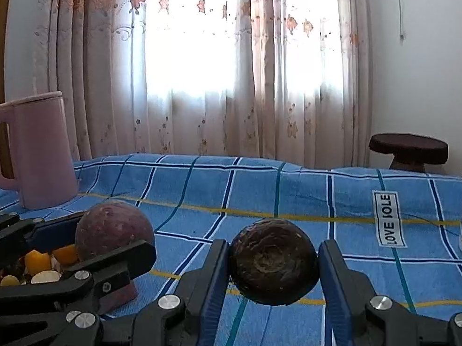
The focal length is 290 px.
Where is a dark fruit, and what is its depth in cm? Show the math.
Position in the image: (272, 257)
Endpoints: (233, 282), (312, 244)
Size in the image = √((312 − 233)² + (282 − 244)²) = 88 px
Physical size ≈ 3.6 cm
Distance from the camera = focal length × physical size ÷ size in the image = 290 × 3.6 ÷ 88 = 11.9 cm
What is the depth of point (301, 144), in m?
1.87
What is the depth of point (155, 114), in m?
1.17
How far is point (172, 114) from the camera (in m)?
1.27
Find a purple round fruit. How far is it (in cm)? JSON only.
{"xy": [108, 225], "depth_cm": 13.1}
